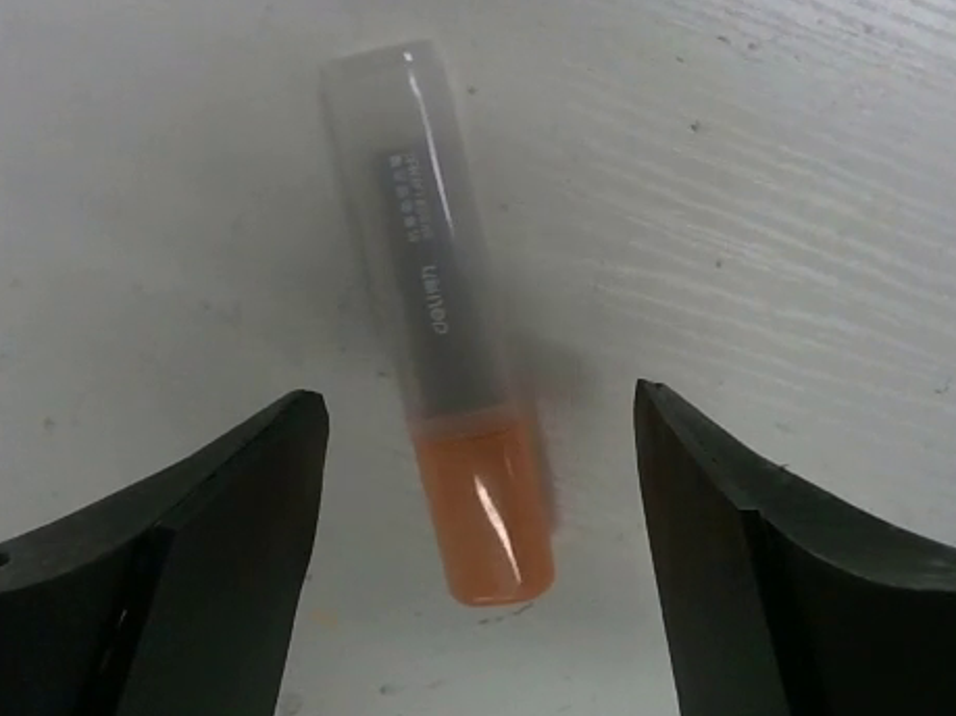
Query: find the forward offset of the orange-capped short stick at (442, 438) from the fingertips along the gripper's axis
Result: 1.1 cm
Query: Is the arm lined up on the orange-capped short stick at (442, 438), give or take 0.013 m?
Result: nope
